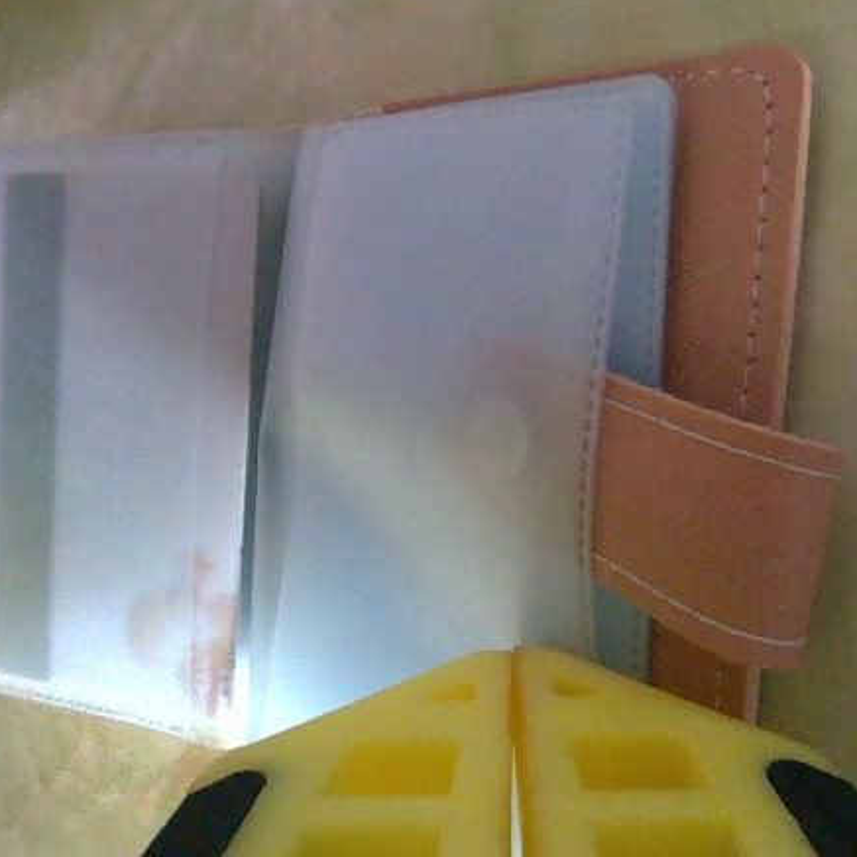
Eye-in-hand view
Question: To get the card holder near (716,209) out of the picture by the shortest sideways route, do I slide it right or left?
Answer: right

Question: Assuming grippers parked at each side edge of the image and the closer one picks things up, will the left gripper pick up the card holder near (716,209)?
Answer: no

